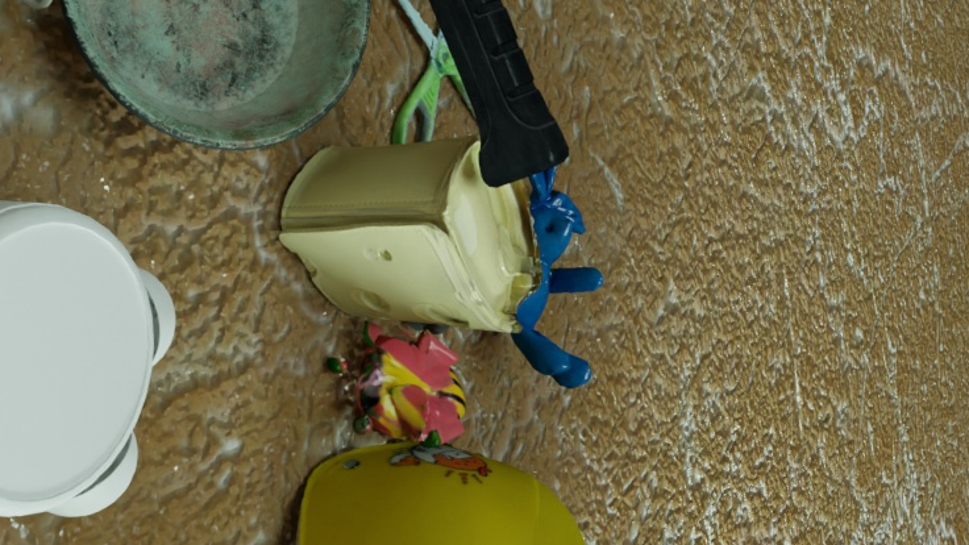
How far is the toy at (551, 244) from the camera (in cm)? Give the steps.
Opposite edges: (554, 168), (530, 364)
Actual size ≈ 13.8 cm
Size in pixels = √((554 − 530)² + (364 − 168)²) = 197 px
Focal length ≈ 1210 px
Distance = focal length × actual size / size in pixels = 1210 × 13.8 / 197 = 84.8 cm
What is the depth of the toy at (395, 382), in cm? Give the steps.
Opposite edges: (326, 369), (456, 369)
Actual size ≈ 7.9 cm
Size in pixels = 456 − 326 = 130 px
Distance = focal length × actual size / size in pixels = 1210 × 7.9 / 130 = 73.5 cm
